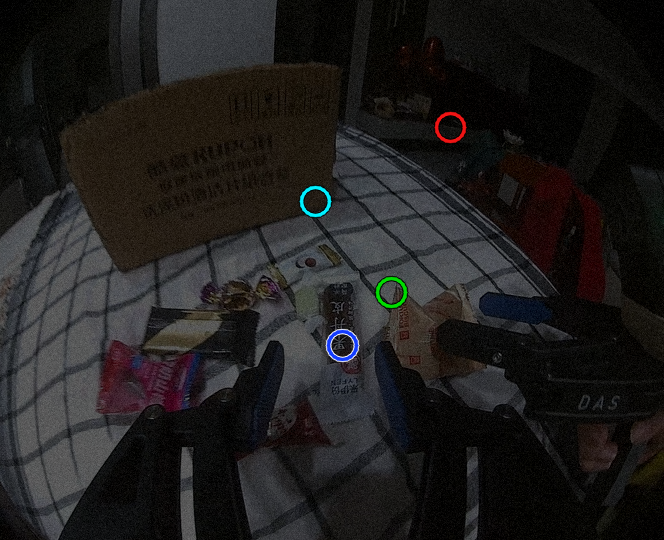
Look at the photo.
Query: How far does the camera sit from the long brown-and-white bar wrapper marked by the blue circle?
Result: 15.5 centimetres
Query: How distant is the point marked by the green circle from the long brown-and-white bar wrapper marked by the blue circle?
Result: 7.2 centimetres
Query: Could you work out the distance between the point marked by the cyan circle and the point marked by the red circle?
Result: 286.2 centimetres
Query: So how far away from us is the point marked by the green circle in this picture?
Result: 20.4 centimetres
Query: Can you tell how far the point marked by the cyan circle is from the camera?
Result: 25.0 centimetres
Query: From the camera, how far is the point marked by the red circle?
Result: 219.0 centimetres
